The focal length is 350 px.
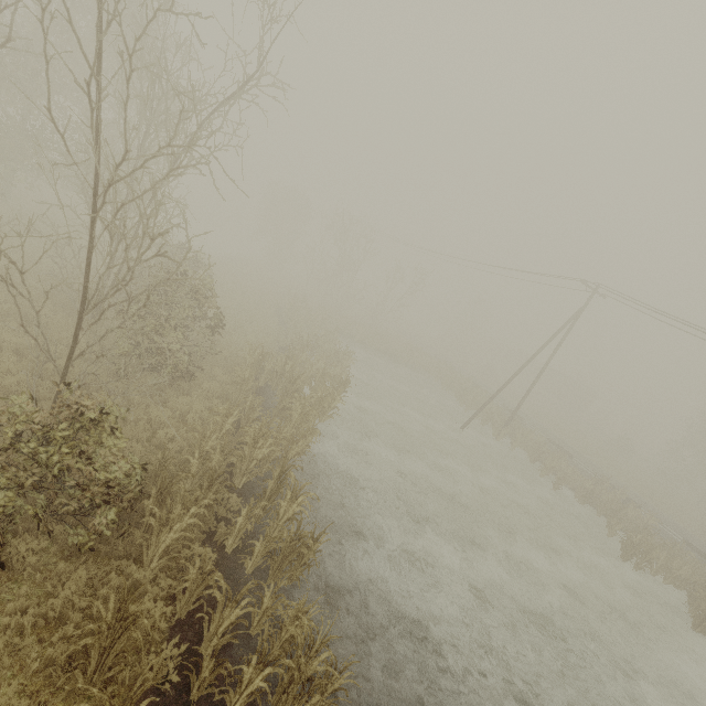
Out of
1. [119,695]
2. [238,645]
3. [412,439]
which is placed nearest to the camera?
[119,695]

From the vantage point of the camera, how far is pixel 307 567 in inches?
311

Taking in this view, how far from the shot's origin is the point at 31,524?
628 cm

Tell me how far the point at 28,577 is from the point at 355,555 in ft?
22.7

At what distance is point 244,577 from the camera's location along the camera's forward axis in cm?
754

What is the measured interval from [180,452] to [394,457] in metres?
9.41

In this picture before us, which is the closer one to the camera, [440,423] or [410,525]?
[410,525]

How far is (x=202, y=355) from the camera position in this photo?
572 inches

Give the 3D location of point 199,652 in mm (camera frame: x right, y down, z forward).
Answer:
(-2604, 5067, 5973)

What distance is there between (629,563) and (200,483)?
21.2 m

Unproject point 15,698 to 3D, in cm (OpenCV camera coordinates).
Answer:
(-410, 421, 430)

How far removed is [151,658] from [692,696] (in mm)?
16360

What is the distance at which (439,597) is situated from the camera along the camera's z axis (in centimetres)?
980

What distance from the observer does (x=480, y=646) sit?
897 cm

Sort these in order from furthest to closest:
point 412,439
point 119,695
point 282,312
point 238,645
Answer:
point 282,312 → point 412,439 → point 238,645 → point 119,695

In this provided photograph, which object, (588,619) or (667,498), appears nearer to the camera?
(588,619)

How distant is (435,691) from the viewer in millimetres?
7379

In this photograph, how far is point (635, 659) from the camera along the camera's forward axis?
455 inches

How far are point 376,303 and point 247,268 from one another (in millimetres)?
14947

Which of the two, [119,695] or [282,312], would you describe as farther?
[282,312]

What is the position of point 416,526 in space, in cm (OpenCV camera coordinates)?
(220, 602, 1223)
